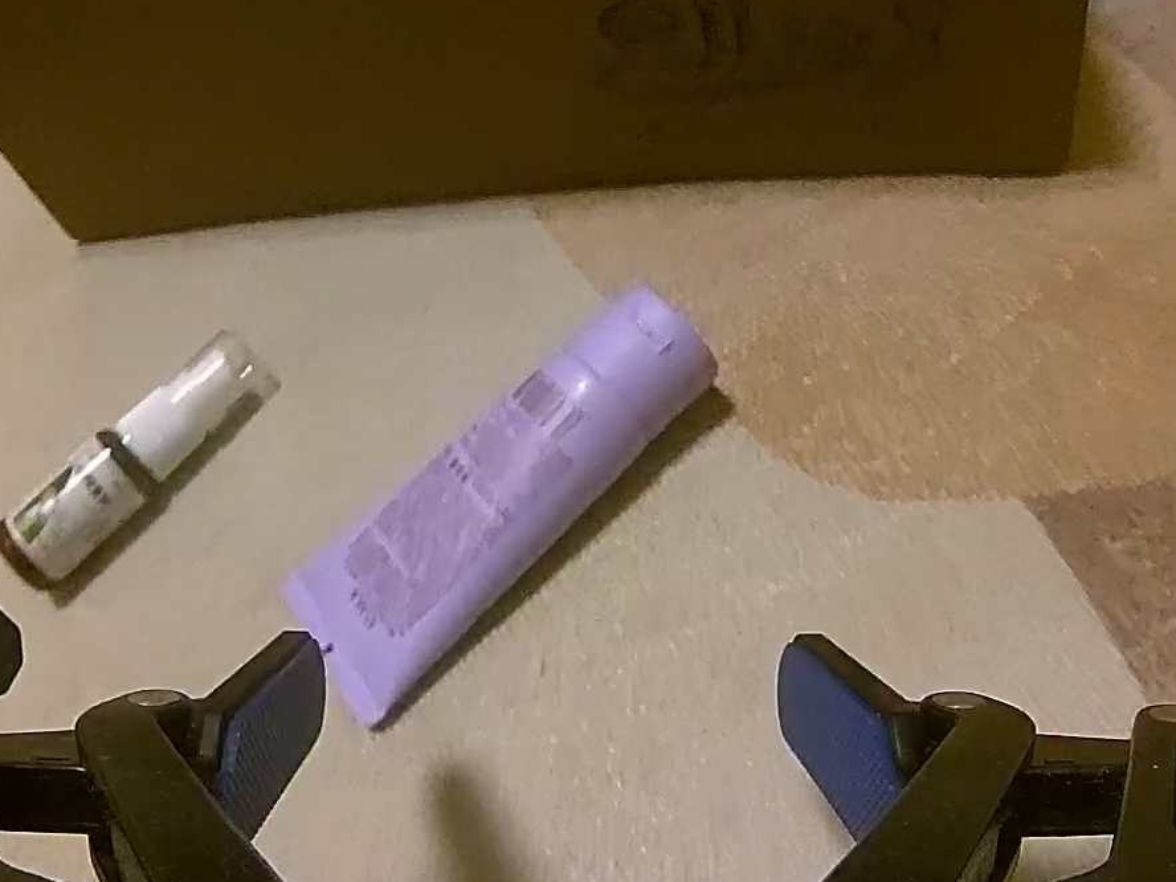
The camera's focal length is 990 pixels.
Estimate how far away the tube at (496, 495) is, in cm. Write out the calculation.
Physical span ≈ 3.3 cm
Endpoints: (444, 446), (551, 548)
Apparent span = √((551 − 444)² + (548 − 446)²) = 148 px
Distance from the camera = focal length × physical span / apparent span = 990 × 3.3 / 148 = 22.1 cm
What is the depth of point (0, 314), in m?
0.335
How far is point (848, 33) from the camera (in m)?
0.218
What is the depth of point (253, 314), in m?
0.292
